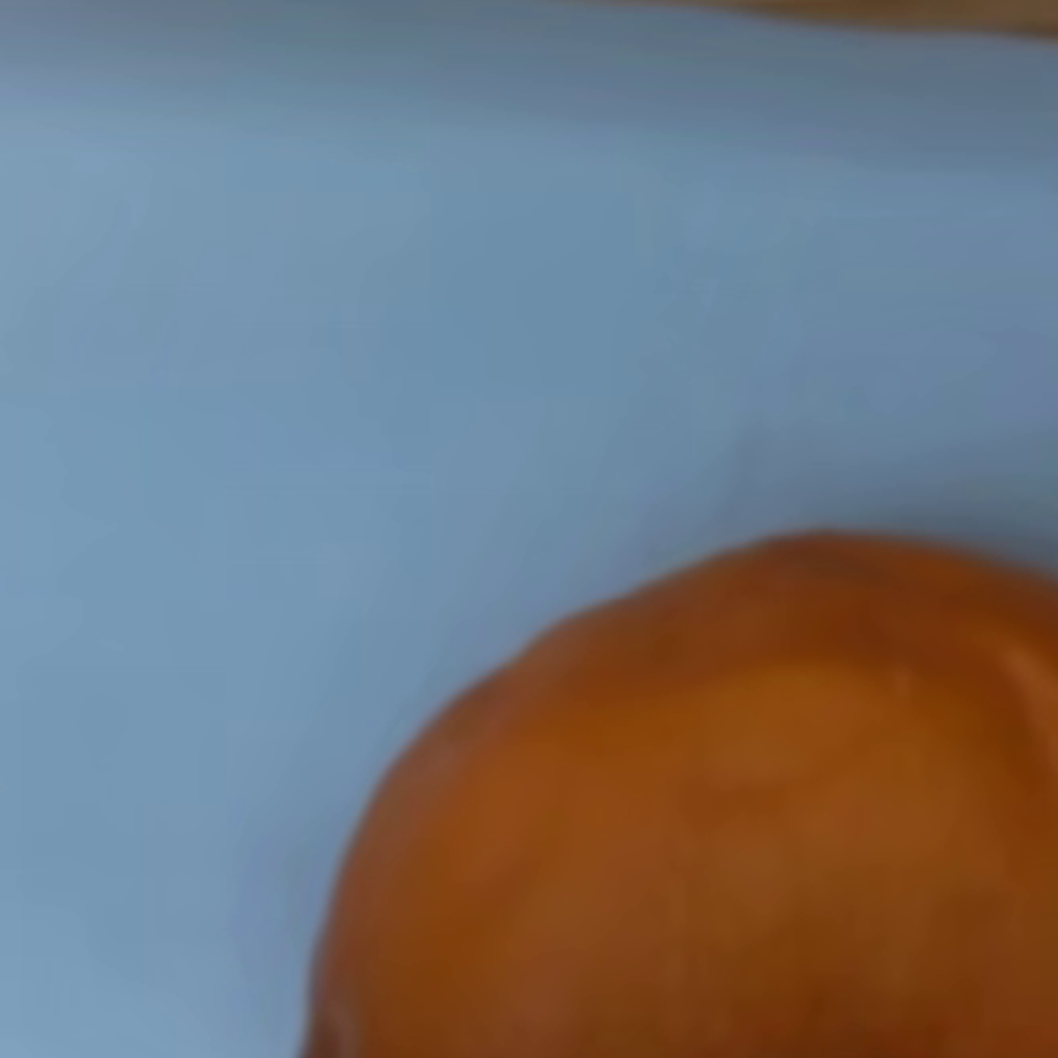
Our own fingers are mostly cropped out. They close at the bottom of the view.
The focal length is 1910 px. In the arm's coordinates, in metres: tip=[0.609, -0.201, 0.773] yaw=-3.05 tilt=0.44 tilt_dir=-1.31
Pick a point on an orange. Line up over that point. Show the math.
Orange: at (862, 900)
Going straight down, the gripper lands at: (704, 1052)
Error right in the picture ≈ 0.010 m
Error up in the picture ≈ 0.011 m
Picture right, in the arm's axes = (cos(yaw), sin(yaw)) = (cos(-3.05), sin(-3.05)) = (-0.996, -0.091)
Picture up, in the arm's axes = (-sin(yaw), cos(yaw)) = (0.091, -0.996)
Move = error right * picture right + error up * picture up = 0.010 * (-0.996, -0.091) + 0.011 * (0.091, -0.996) = (-0.009, -0.012) m
Target = tip + move = (0.609, -0.201) + (-0.009, -0.012) = (0.600, -0.213) m
Distance to move = sqrt((-0.009)^2 + (-0.012)^2) = 0.015 m
Lined up to begin with (within 0.02 m)? 0.015 < 0.02, so yes
